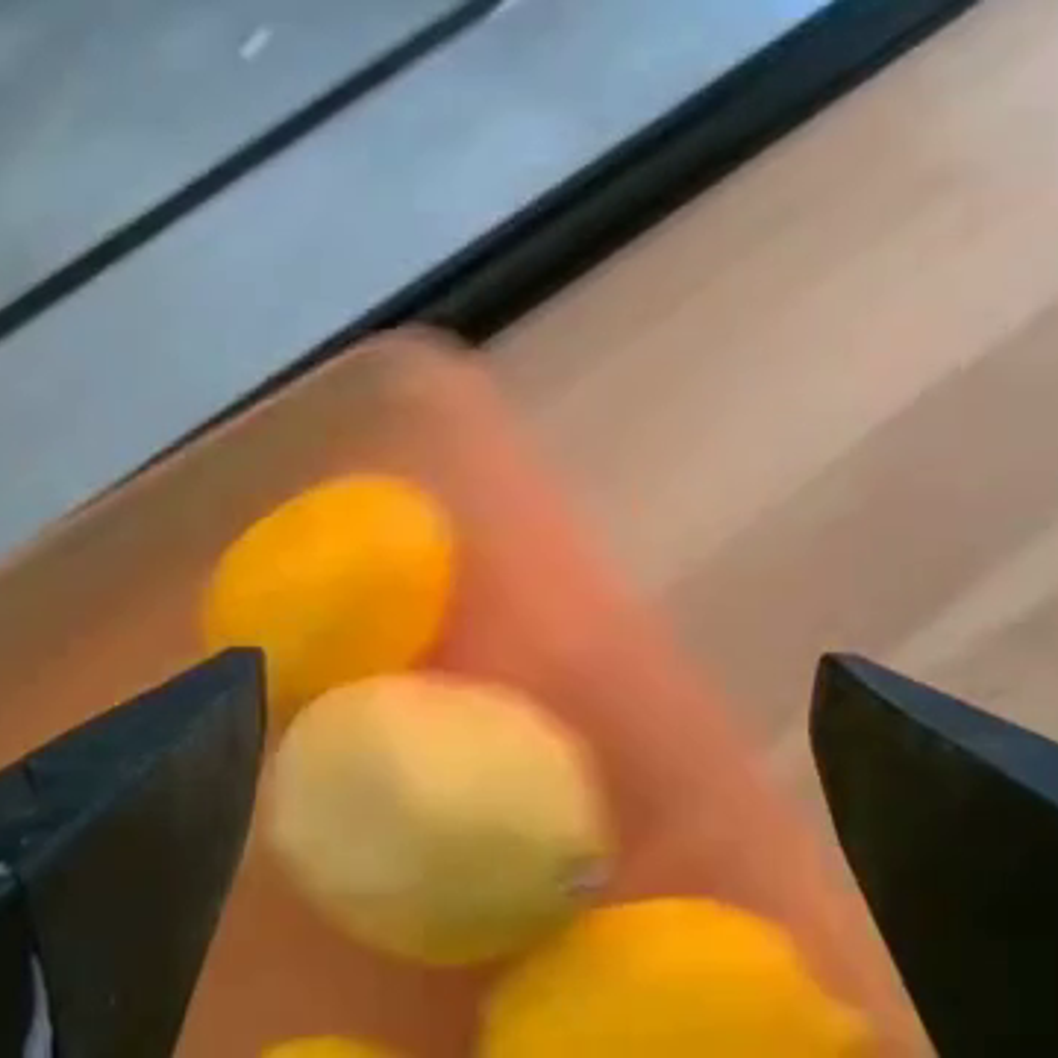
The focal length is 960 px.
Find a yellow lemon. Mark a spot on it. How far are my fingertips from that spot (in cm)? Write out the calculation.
Where the fingertips would meet: at (540, 705), depth ≈ 11.0 cm
Yellow lemon: at (330, 586), depth ≈ 21.6 cm
Forward = object depth − fingertip depth = 21.6 − 11.0 = 10.6 cm
Right of the fingertips ≈ -3.8 cm
Down from the fingertips ≈ -0.8 cm
Total distance = √(forward² + right² + down²) = √(10.6² + (-3.8)² + (-0.8)²) = 11.3 cm
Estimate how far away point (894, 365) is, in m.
0.262
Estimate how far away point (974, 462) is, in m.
0.245
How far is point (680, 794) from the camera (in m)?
0.224
